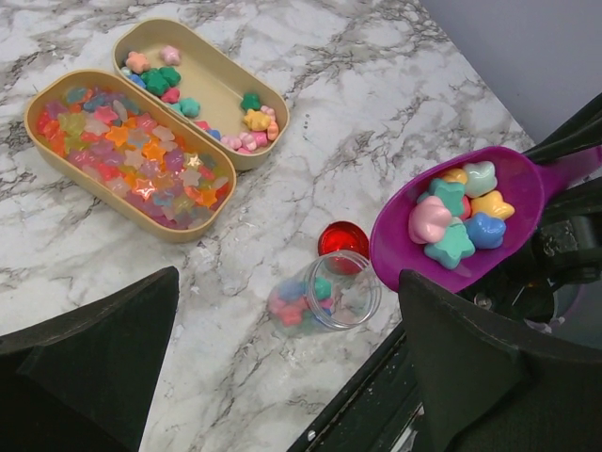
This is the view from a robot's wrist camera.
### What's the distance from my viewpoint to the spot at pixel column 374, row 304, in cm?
Maybe 30.2 cm.

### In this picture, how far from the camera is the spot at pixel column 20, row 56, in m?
The depth is 0.372 m.

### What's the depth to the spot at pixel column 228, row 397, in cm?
I'd estimate 34.5 cm.

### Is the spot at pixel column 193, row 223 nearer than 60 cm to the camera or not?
Yes

